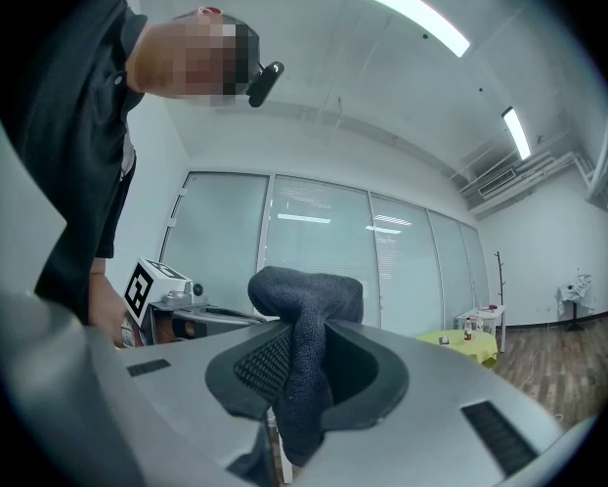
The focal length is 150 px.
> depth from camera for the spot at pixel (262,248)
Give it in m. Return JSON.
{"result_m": 1.18}
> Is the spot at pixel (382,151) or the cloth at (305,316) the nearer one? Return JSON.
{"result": "cloth at (305,316)"}
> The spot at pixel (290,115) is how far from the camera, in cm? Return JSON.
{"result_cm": 177}
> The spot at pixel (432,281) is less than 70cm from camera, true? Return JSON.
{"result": false}
